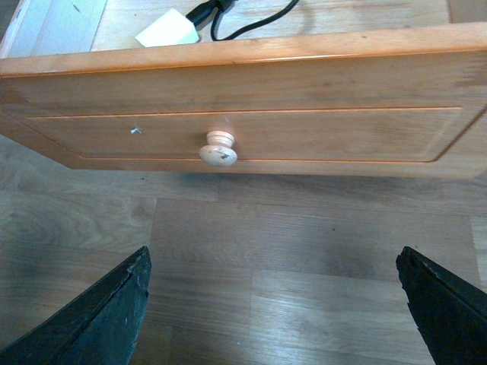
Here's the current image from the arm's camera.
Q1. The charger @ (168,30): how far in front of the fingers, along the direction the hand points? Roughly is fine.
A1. Around 23 cm

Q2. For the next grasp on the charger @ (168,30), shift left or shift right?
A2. Left

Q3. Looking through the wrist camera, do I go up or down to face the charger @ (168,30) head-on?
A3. Up

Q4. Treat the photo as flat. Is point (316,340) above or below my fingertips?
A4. Below

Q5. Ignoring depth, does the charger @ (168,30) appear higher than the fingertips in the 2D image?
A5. Yes

